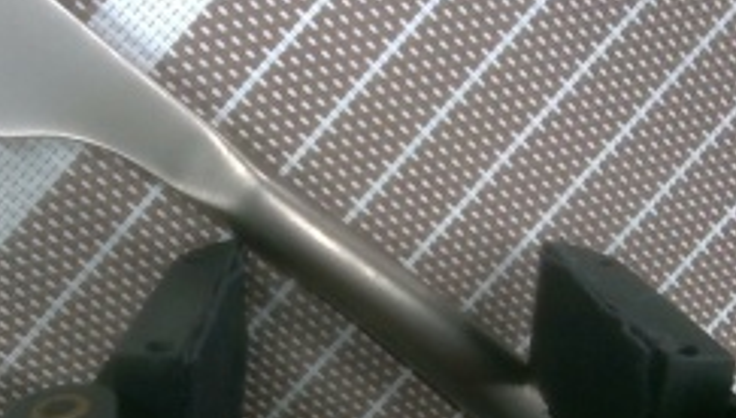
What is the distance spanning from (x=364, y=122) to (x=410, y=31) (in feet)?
0.053

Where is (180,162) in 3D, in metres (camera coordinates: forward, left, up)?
(0.100, 0.029, 0.007)

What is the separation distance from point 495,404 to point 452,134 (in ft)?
0.143

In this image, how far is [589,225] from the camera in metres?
0.117

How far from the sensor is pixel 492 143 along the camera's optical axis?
0.367ft

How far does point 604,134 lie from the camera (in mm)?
116

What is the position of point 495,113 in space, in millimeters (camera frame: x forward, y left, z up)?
(111, -21, 16)

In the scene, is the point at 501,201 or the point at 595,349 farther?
the point at 501,201

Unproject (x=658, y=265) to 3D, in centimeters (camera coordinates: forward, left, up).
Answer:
(12.1, -5.2, -1.0)

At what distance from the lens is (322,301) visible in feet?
0.354

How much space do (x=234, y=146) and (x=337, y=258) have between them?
0.024 meters

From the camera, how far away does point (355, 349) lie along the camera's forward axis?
4.32 inches

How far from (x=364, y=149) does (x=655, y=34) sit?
0.053 metres

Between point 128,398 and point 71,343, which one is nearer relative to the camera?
point 128,398

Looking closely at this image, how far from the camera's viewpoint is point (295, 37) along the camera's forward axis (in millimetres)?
104

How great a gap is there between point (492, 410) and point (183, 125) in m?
0.065

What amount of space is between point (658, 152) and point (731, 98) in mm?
16

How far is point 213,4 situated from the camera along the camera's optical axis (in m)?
0.101

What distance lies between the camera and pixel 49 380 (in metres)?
0.101

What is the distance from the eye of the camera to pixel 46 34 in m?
0.096

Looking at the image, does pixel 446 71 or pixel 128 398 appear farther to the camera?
pixel 446 71
